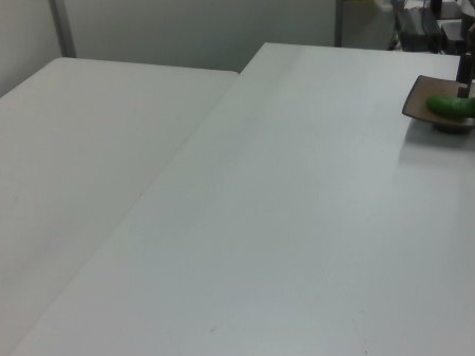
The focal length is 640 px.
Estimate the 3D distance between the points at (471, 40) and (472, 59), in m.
0.043
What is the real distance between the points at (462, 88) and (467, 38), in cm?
10.0
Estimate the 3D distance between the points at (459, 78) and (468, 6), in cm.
13.9
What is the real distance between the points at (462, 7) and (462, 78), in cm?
13.7
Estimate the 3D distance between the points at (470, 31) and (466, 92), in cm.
12.5
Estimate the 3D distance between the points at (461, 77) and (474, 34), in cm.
8.6
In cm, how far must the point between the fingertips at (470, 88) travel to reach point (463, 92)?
5.5
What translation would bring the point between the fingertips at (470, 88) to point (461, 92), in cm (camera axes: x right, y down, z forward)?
-3.4, 1.7, -4.3
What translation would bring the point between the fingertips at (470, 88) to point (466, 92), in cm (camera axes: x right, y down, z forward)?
-2.7, 1.8, -4.8
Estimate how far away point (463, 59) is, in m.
1.285
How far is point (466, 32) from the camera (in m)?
1.289
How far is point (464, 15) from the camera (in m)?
1.291
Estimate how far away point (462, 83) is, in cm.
132.9
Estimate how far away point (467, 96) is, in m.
1.347
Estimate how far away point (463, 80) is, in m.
1.306
